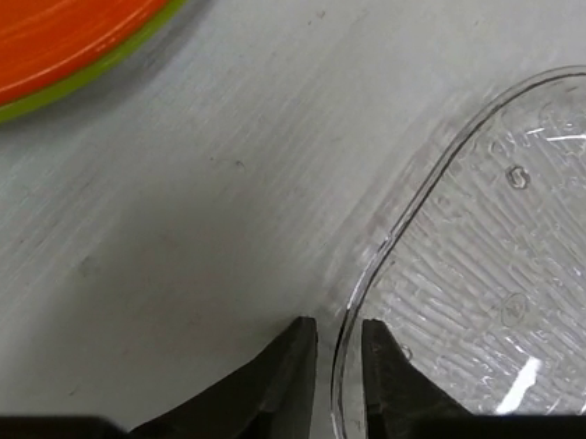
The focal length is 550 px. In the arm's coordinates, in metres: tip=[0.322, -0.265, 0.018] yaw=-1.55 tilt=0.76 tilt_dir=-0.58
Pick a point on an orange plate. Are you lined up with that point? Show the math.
Orange plate: pixel (21, 6)
Going straight down, the gripper lands at: (328, 325)
Gap right in the image ≈ -0.063 m
Gap up in the image ≈ 0.074 m
Image right, in the arm's axes = (cos(yaw), sin(yaw)) = (cos(-1.55), sin(-1.55)) = (0.021, -1.000)
Image up, in the arm's axes = (-sin(yaw), cos(yaw)) = (1.000, 0.021)
Move = gap right × image right + gap up × image up = -0.063 × (0.021, -1.000) + 0.074 × (1.000, 0.021) = (0.073, 0.065) m
Target = tip + move = (0.322, -0.265) + (0.073, 0.065) = (0.395, -0.200) m
Distance to move = √(0.073² + 0.065²) = 0.098 m
Lined up (within 0.02 m)? 0.098 ≥ 0.02, so no
